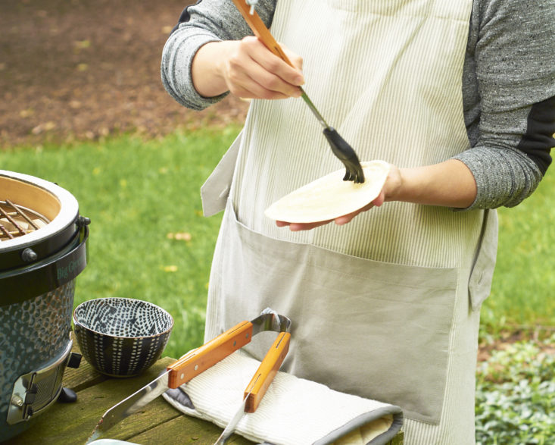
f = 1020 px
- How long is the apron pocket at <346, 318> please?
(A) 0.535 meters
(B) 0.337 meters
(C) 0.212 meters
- B
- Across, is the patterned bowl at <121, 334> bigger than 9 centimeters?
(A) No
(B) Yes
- B
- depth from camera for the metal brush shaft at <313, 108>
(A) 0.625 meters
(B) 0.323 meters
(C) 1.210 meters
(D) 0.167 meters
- C
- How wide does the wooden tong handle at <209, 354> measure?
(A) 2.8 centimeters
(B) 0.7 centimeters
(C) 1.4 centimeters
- A
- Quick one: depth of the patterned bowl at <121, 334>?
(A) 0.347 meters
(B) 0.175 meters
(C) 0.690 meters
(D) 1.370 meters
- D
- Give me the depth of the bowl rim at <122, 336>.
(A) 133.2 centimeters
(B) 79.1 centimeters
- A
